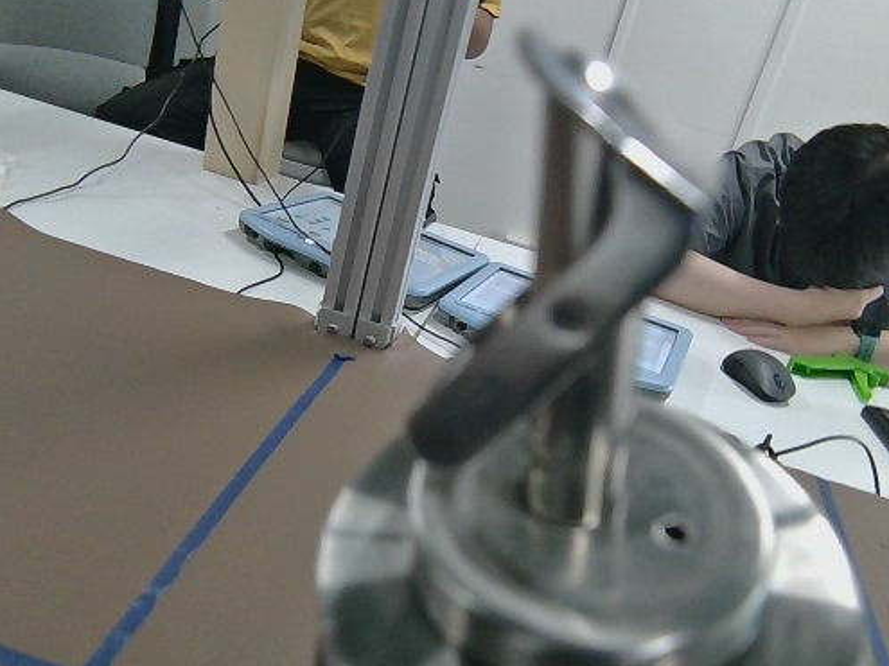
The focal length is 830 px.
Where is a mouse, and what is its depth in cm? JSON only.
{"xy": [751, 367], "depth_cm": 107.9}
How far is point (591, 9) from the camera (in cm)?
233.5
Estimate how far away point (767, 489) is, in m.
0.158
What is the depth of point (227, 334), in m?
0.661
